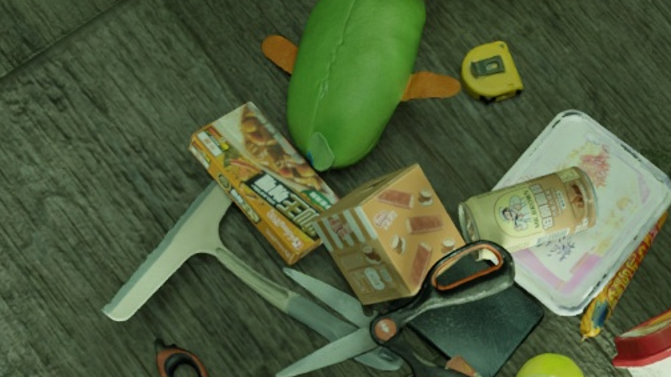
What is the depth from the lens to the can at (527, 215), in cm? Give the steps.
Edges: (460, 232), (594, 188)
True size parallel to the image plane ≈ 12.6 cm
Size in pixels = √((594 - 460)² + (232 - 188)²) = 141 px
Focal length ≈ 1220 px
Depth = focal length · true size / size in pixels = 1220 · 12.6 / 141 = 109.0 cm
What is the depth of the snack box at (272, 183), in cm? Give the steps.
Edges: (214, 120), (322, 245)
True size parallel to the image plane ≈ 15.5 cm
Size in pixels = √((322 - 214)² + (245 - 120)²) = 165 px
Depth = focal length · true size / size in pixels = 1220 · 15.5 / 165 = 114.6 cm
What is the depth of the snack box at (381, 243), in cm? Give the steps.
Edges: (337, 268), (444, 205)
True size parallel to the image plane ≈ 11.2 cm
Size in pixels = √((444 - 337)² + (268 - 205)²) = 124 px
Depth = focal length · true size / size in pixels = 1220 · 11.2 / 124 = 110.2 cm
